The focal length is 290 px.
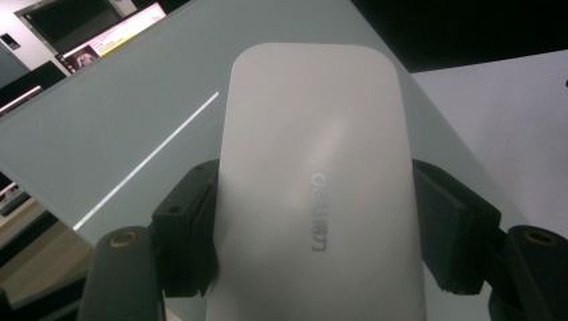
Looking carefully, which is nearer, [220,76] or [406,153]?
[406,153]

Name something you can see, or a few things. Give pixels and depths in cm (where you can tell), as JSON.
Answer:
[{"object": "white eraser", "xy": [315, 187], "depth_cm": 8.4}, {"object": "glass board", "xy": [101, 141]}]

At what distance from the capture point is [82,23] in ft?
10.352

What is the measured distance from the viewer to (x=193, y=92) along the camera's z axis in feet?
0.487

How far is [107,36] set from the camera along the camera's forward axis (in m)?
1.359

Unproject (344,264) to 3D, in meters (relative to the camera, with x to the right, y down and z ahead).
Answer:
(0.017, 0.029, 0.079)

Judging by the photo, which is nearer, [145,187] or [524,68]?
[145,187]

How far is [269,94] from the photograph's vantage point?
0.094 meters

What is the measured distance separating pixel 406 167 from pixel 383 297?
0.125ft

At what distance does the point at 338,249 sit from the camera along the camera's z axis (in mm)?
80

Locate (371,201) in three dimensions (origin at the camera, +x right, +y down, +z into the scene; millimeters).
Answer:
(26, 12, 84)

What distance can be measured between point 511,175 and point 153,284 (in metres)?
0.352

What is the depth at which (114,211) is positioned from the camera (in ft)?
0.405

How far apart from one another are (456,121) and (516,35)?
0.225 metres

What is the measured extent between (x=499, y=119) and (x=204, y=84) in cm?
37.1

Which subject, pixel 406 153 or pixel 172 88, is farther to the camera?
pixel 172 88

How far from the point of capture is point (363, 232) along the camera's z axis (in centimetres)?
8.1

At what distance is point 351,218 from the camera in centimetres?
8.2
